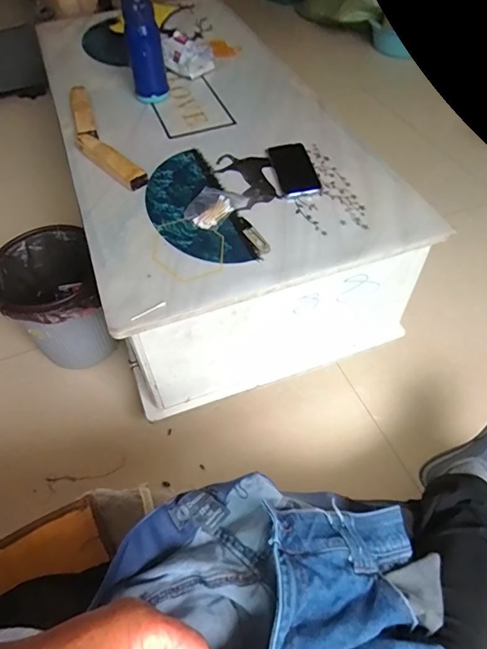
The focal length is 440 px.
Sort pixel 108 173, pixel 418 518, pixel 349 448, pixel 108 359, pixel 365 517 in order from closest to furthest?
pixel 365 517, pixel 418 518, pixel 108 173, pixel 349 448, pixel 108 359

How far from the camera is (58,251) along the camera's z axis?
1.03m

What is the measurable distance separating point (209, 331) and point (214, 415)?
1.027 ft

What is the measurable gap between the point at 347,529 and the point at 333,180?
653mm

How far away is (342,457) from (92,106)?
1001 mm

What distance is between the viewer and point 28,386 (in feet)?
3.50

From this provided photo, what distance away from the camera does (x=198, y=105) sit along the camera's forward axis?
109.0 cm

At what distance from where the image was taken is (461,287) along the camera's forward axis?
1252 millimetres

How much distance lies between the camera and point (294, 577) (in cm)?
36.6

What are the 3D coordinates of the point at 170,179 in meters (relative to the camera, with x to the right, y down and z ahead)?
(-0.147, -0.294, 0.901)

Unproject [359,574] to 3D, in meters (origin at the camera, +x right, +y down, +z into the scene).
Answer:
(0.109, 0.235, 0.414)

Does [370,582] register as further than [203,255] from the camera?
No

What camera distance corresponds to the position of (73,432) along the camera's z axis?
98.9 centimetres

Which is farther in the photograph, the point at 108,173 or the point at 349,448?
the point at 349,448

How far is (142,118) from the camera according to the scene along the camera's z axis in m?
1.04

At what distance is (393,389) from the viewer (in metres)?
1.06

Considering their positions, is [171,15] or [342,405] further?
[171,15]

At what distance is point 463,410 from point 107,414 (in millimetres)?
814

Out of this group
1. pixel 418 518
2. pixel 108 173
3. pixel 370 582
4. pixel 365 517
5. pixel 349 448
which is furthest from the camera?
pixel 349 448

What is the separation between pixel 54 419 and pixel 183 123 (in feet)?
2.45

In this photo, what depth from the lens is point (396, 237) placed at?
0.77 m

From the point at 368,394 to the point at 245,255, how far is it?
1.618 ft

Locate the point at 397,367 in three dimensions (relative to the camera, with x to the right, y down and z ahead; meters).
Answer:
(0.380, 0.107, 1.100)
